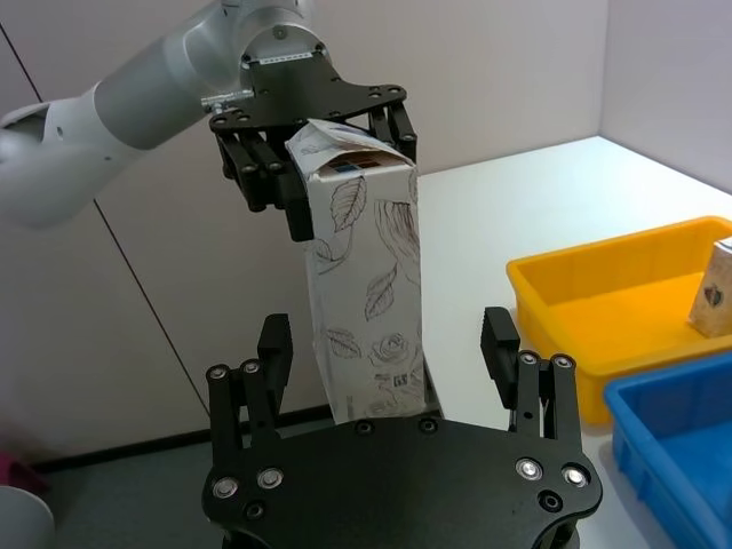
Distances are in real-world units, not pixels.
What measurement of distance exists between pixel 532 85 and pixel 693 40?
0.278 meters

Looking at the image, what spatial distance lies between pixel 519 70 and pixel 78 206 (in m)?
0.767

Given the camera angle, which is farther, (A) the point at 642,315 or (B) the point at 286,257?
(B) the point at 286,257

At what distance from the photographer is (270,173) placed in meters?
0.177

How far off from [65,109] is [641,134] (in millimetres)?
855

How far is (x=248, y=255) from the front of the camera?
984 millimetres

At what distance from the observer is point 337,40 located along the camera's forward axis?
79.2cm

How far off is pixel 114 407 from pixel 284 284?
2.002 feet

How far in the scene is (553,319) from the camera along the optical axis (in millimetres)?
403

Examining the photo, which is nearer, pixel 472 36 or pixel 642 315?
pixel 642 315

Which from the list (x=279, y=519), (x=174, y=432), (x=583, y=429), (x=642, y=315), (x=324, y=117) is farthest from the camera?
(x=174, y=432)

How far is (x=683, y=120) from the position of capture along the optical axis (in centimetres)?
68.0

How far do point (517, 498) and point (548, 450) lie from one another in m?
0.018

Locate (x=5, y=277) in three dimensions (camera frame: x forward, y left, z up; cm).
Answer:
(95.8, 78.1, -1.1)

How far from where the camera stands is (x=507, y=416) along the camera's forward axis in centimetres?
40.6

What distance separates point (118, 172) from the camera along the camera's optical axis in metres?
0.442

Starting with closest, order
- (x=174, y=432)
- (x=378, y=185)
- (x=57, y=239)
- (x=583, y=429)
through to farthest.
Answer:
1. (x=378, y=185)
2. (x=583, y=429)
3. (x=57, y=239)
4. (x=174, y=432)

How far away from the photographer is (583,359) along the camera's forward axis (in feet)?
1.155

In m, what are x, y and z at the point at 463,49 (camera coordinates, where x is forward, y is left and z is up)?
(0.815, -0.175, 0.407)

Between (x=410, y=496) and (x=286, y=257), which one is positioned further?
(x=286, y=257)

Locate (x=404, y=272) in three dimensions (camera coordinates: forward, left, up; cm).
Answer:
(16.2, -1.3, 0.0)

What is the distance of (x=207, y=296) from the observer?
1031 millimetres

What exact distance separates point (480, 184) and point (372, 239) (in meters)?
0.735
